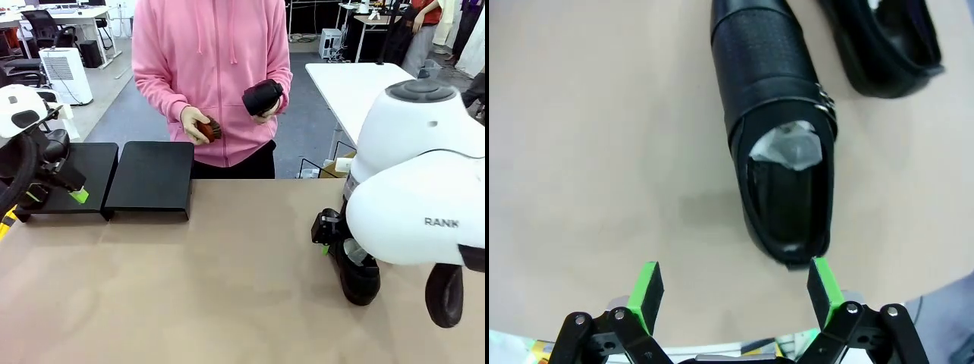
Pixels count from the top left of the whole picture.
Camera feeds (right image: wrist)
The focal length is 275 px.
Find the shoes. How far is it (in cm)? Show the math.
Pixel: (765, 68)
Edges: (728, 139), (835, 120)
Span in pixels = √((835 - 728)² + (139 - 120)²) = 109 px
Physical span ≈ 7.7 cm
Distance = focal length × physical span / span in pixels = 275 × 7.7 / 109 = 19.4 cm
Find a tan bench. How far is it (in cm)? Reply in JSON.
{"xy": [603, 151], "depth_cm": 25.7}
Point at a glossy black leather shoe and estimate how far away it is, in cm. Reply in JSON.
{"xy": [780, 151], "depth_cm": 17.7}
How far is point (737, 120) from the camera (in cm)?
17.6
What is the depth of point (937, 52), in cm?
16.2
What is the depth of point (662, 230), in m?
0.277
